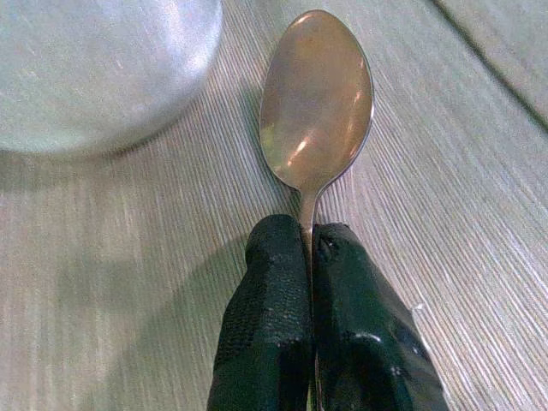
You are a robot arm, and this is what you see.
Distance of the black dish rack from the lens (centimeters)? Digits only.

Not in frame.

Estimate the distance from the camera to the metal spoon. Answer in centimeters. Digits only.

11.2

